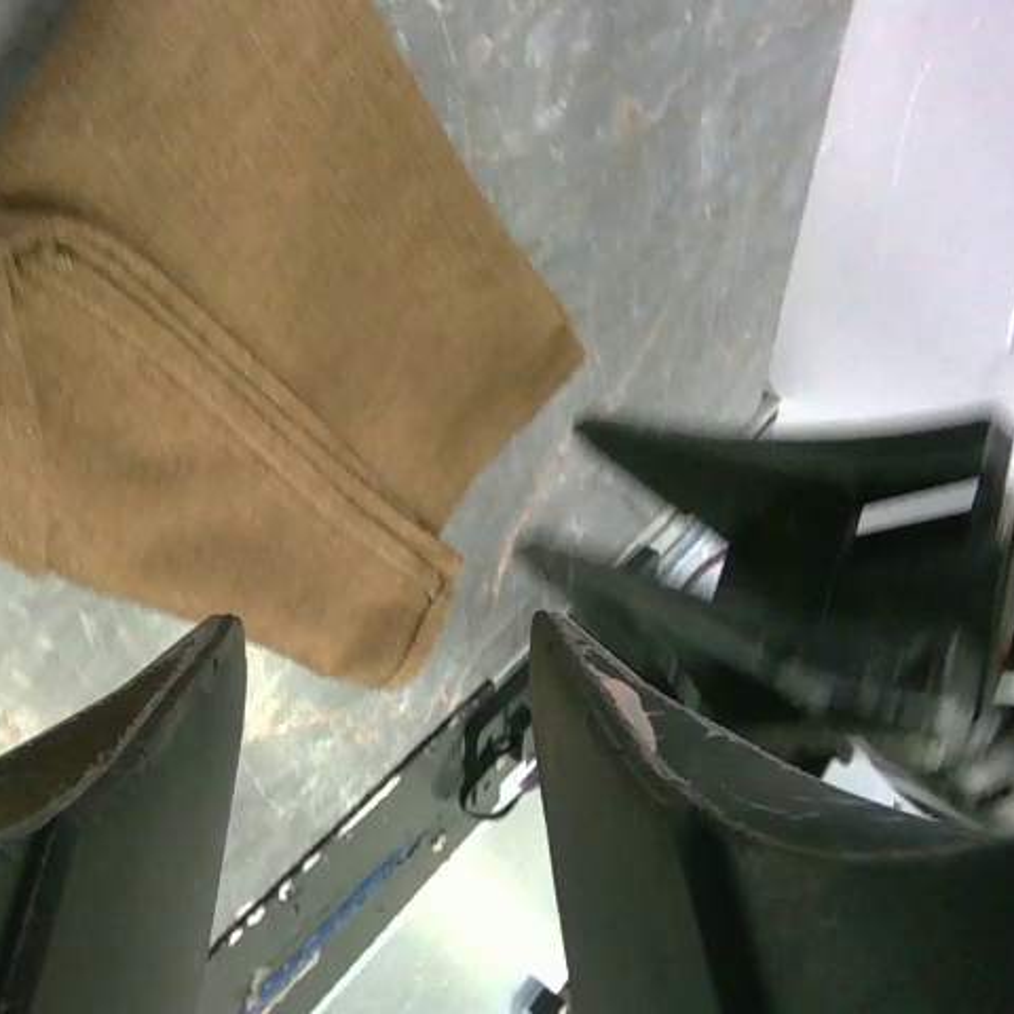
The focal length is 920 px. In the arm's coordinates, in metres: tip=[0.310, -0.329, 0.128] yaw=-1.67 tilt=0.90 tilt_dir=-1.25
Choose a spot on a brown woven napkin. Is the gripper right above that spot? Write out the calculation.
Brown woven napkin: at (210, 343)
Where the gripper would land: (50, 442)
Gap right in the image ~ 0.054 m
Gap up in the image ~ 0.004 m
Image right, in the arm's axes = (cos(yaw), sin(yaw)) = (cos(-1.67), sin(-1.67)) = (-0.099, -0.995)
Image up, in the arm's axes = (-sin(yaw), cos(yaw)) = (0.995, -0.099)
Move = gap right * image right + gap up * image up = 0.054 * (-0.099, -0.995) + 0.004 * (0.995, -0.099) = (-0.001, -0.054) m
Target = tip + move = (0.310, -0.329) + (-0.001, -0.054) = (0.309, -0.383) m
Distance to move = sqrt((-0.001)**2 + (-0.054)**2) = 0.054 m
Lined up (within 0.02 m)? 0.054 >= 0.02, so no
